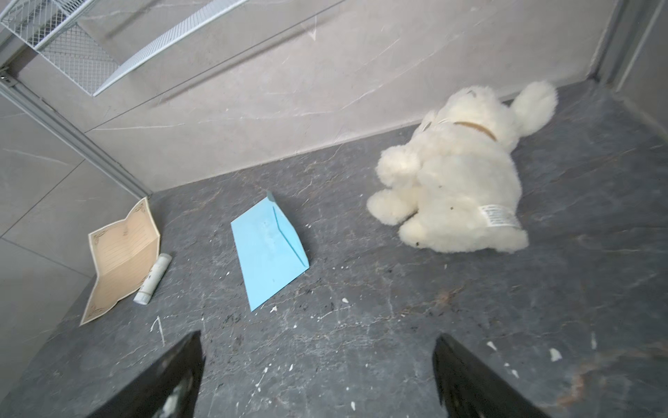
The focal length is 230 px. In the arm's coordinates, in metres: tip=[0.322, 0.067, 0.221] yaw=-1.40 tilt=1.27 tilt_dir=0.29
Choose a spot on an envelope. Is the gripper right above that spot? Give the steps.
Envelope: at (269, 249)
Going straight down, the gripper lands at: (390, 409)
Gap right in the image ≈ -0.170 m
Gap up in the image ≈ 0.220 m
Image right, in the arm's axes = (cos(yaw), sin(yaw)) = (cos(-1.40), sin(-1.40)) = (0.170, -0.985)
Image up, in the arm's axes = (-sin(yaw), cos(yaw)) = (0.985, 0.170)
Move = gap right × image right + gap up × image up = -0.170 × (0.170, -0.985) + 0.220 × (0.985, 0.170) = (0.188, 0.205) m
New position = tip + move = (0.322, 0.067) + (0.188, 0.205) = (0.510, 0.272) m
Length of the move = √(0.188² + 0.205²) = 0.278 m
Lined up (within 0.02 m)? 0.278 ≥ 0.02, so no
